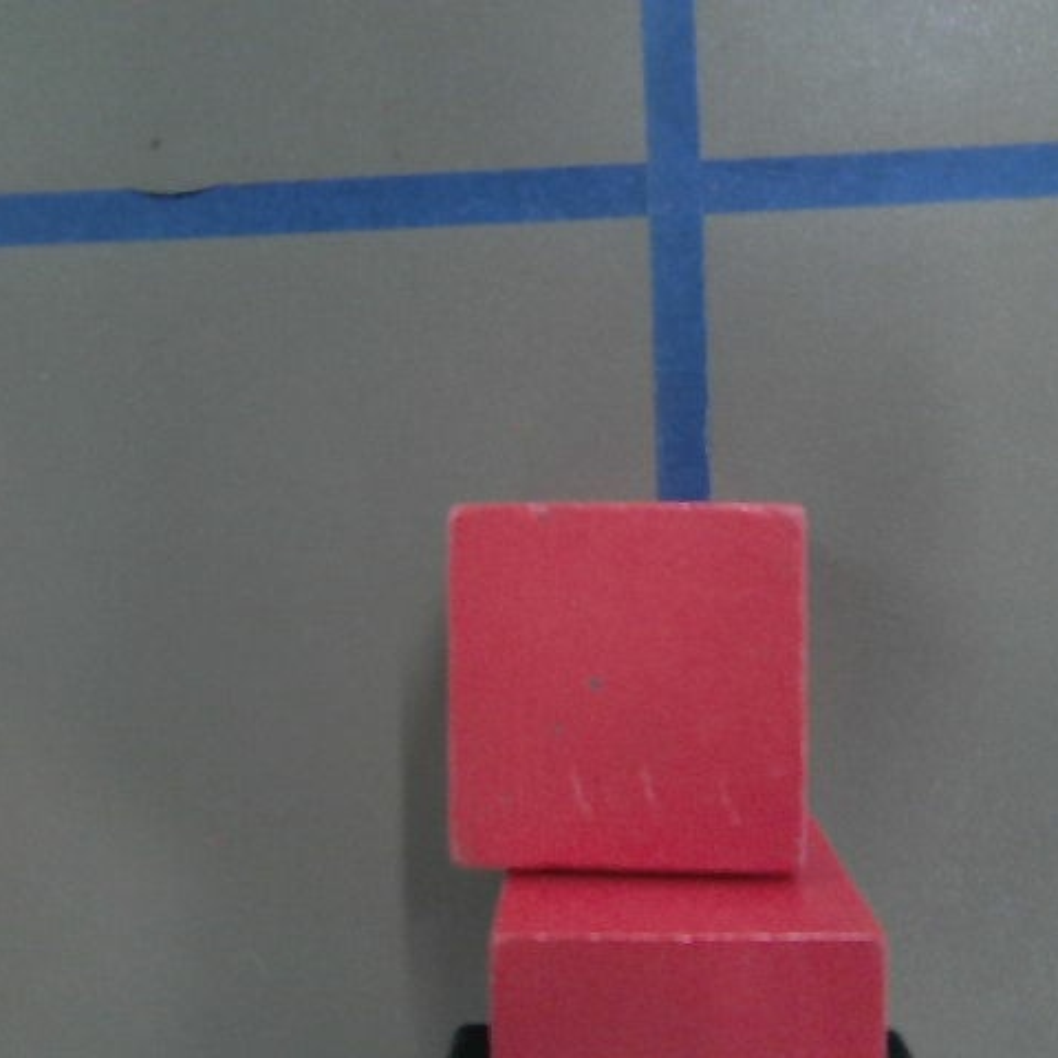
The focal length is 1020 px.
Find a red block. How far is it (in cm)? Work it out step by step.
Pixel: (684, 970)
Edge pixels: (492, 942), (884, 942)
Size in the image = 884 - 492 = 392 px
Actual size: about 4.8 cm
Depth = focal length * actual size / size in the image = 1020 * 4.8 / 392 = 12.5 cm
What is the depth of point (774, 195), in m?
0.190
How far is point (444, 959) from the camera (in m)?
0.193
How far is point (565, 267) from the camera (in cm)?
19.2
